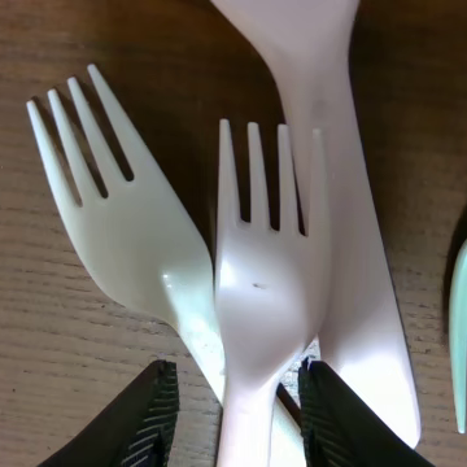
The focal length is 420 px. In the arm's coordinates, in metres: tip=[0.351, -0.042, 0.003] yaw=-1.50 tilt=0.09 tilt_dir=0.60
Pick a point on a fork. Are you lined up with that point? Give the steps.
Fork: pixel (274, 263)
Going straight down, the gripper lands at: (227, 378)
Offset right in the image ≈ 0.010 m
Offset up in the image ≈ 0.028 m
Image right, in the arm's axes = (cos(yaw), sin(yaw)) = (cos(-1.50), sin(-1.50)) = (0.071, -0.997)
Image up, in the arm's axes = (-sin(yaw), cos(yaw)) = (0.997, 0.071)
Move = offset right × image right + offset up × image up = 0.010 × (0.071, -0.997) + 0.028 × (0.997, 0.071) = (0.029, -0.008) m
Target = tip + move = (0.351, -0.042) + (0.029, -0.008) = (0.380, -0.050) m
Length of the move = √(0.029² + (-0.008)²) = 0.030 m
Lined up (within 0.02 m)? 0.030 ≥ 0.02, so no
